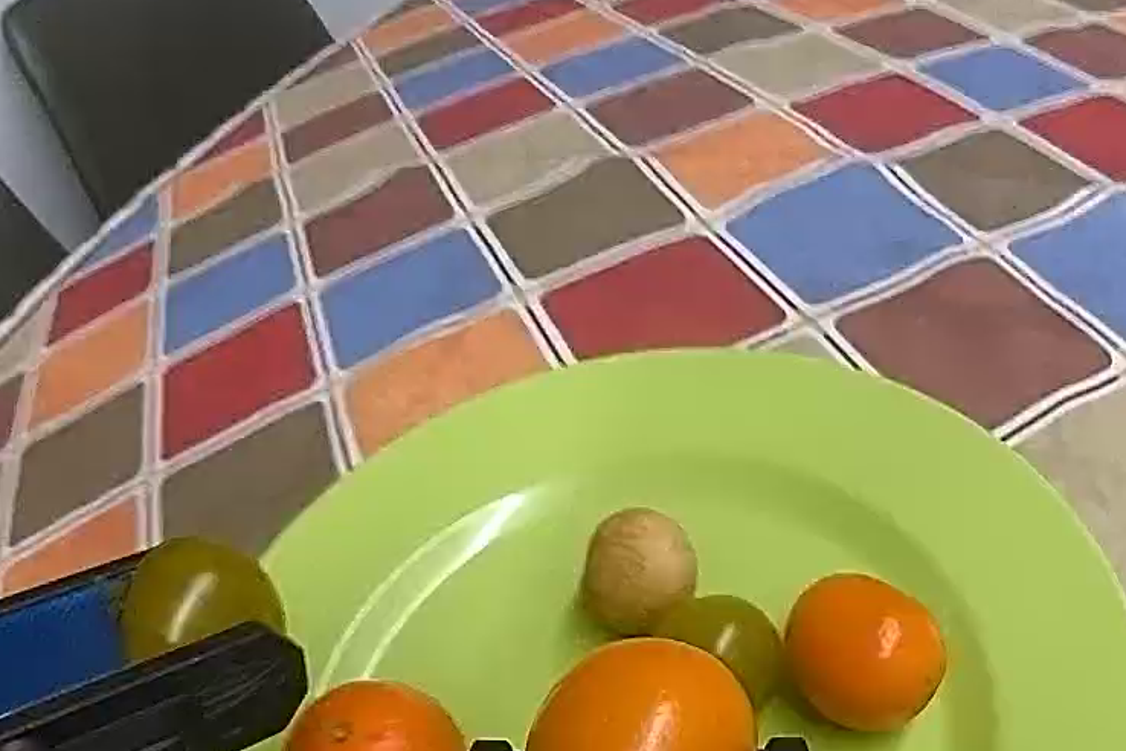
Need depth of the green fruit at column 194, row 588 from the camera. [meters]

approx. 0.146 m

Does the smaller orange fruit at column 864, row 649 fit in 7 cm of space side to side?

yes

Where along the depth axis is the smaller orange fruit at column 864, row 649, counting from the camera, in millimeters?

approx. 180 mm

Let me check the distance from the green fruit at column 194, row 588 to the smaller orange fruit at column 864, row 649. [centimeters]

approx. 12.4 cm

